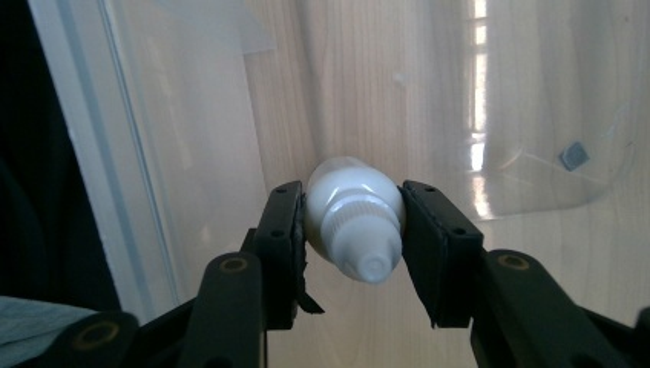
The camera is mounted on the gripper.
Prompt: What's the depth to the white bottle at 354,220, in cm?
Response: Roughly 8.0 cm.

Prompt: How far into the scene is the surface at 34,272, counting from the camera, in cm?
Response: Roughly 22.8 cm.

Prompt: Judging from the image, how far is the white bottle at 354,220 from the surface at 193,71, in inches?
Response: Roughly 4.5 in.

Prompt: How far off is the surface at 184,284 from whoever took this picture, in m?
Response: Roughly 0.176 m.

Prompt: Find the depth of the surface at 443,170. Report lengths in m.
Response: Roughly 0.159 m.

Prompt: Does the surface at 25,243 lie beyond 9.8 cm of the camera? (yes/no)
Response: Yes.

